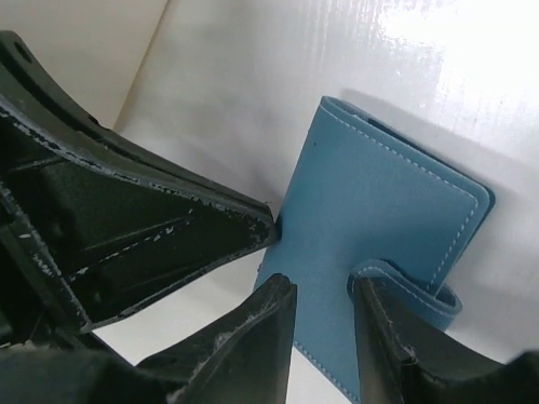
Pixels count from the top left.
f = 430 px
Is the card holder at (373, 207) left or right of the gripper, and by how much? 1.8 cm to the right.
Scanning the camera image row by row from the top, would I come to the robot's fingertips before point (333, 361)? Yes.
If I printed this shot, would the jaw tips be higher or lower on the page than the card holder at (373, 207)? Lower.
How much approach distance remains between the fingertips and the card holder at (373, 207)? 2.6 cm.
